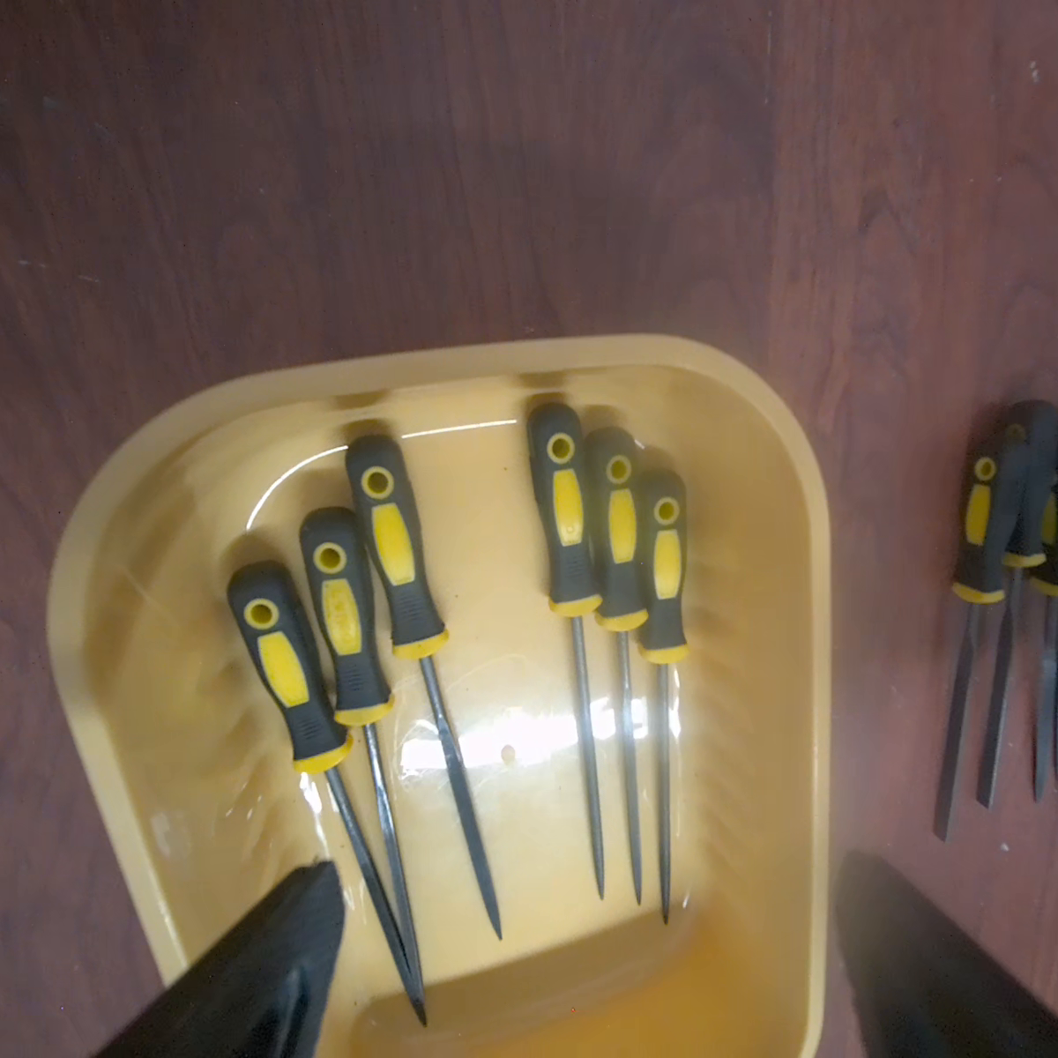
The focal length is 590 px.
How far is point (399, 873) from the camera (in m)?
0.20
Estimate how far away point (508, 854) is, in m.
0.22
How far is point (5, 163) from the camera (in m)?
0.14
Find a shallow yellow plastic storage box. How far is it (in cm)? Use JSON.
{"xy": [592, 982], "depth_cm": 23.5}
